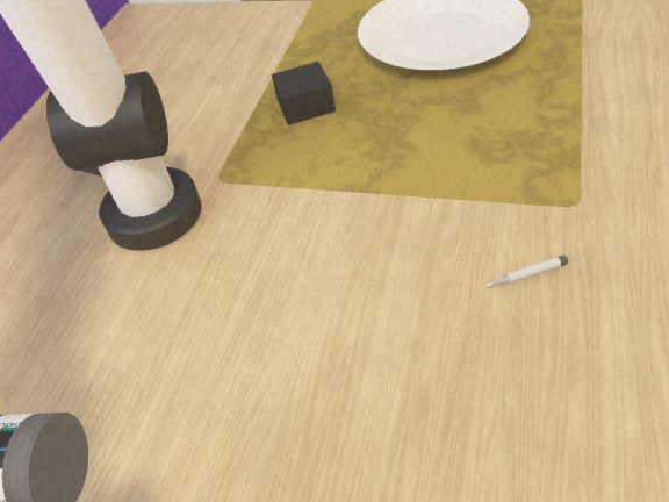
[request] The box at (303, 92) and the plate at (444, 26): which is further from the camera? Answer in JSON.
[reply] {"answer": "plate"}
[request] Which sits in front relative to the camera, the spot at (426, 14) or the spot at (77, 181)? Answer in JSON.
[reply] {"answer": "spot at (77, 181)"}
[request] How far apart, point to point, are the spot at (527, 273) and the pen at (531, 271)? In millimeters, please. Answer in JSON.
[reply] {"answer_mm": 4}
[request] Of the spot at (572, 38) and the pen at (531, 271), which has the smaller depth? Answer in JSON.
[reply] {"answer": "pen at (531, 271)"}
